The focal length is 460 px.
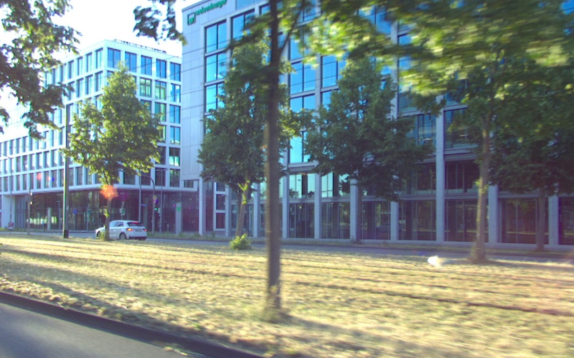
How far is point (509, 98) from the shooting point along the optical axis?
15.3 metres

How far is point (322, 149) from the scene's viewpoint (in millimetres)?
30937

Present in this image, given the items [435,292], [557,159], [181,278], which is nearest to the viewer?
[435,292]

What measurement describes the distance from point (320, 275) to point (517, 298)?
4.27 m

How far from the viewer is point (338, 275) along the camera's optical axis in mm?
11203

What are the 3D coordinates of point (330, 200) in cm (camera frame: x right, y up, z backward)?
(415, -211, -4675)

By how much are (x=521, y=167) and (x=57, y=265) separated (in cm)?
2151

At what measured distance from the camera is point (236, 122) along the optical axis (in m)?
20.7

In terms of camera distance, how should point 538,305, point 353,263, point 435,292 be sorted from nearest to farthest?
point 538,305
point 435,292
point 353,263

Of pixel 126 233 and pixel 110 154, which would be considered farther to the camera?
pixel 126 233

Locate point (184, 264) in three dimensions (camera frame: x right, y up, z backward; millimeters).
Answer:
(-3022, -2455, -13295)

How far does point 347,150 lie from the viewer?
104 ft

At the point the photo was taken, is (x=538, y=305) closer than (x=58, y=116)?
Yes

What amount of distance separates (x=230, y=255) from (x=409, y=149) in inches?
600

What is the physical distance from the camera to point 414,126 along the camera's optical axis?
3133 centimetres

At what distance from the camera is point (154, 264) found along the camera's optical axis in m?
13.0

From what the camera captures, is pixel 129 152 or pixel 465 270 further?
pixel 129 152

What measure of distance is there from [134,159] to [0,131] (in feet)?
40.8

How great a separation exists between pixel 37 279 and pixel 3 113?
6.35 metres

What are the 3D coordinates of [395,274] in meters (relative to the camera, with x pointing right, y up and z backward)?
(2.66, -2.31, -11.83)

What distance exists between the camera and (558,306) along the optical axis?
756cm

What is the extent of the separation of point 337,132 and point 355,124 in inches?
50.6

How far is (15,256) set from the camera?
15.5 meters
